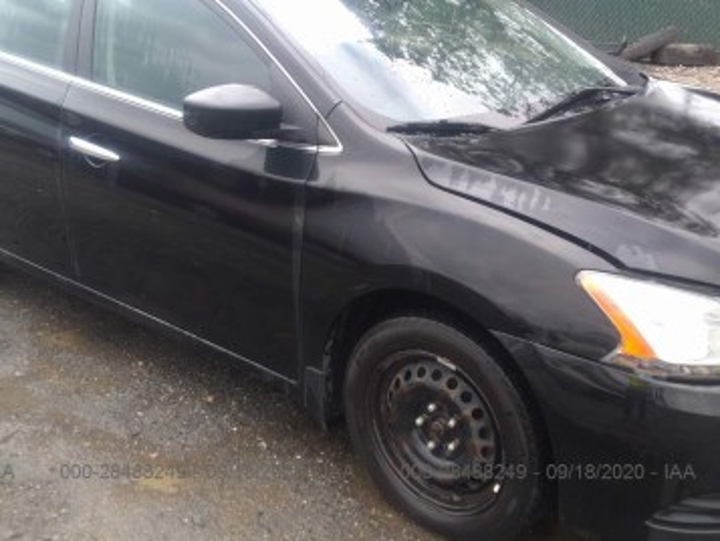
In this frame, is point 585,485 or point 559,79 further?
point 559,79

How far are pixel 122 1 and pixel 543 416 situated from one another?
2.22 m

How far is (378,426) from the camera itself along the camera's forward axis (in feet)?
9.37

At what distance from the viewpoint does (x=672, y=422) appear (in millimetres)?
2214

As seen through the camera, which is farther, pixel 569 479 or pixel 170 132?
pixel 170 132

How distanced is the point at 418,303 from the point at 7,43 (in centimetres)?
235

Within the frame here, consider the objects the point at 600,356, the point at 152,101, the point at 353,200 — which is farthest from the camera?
the point at 152,101

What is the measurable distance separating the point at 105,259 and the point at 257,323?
32.2 inches

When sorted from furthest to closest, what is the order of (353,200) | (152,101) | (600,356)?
(152,101) → (353,200) → (600,356)

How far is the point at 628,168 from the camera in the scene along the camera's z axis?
2.67 meters

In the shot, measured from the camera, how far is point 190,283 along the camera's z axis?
324 cm

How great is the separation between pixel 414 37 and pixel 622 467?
5.51 ft

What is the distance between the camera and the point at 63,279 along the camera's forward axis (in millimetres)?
3834

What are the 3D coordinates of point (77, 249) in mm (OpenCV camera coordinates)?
(-1100, -85, 3665)

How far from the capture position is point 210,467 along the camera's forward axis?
319 cm

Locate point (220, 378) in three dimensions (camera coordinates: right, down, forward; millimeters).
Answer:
(-552, 427, 3746)

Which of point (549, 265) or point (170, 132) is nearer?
point (549, 265)

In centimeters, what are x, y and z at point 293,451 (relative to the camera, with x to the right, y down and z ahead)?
(-23, 62, 327)

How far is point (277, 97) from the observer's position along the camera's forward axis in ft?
9.57

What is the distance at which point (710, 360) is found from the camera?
2212mm

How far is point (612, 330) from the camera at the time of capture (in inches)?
88.7

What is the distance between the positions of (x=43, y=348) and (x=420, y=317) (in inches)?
82.2

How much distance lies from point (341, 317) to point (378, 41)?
3.24 feet
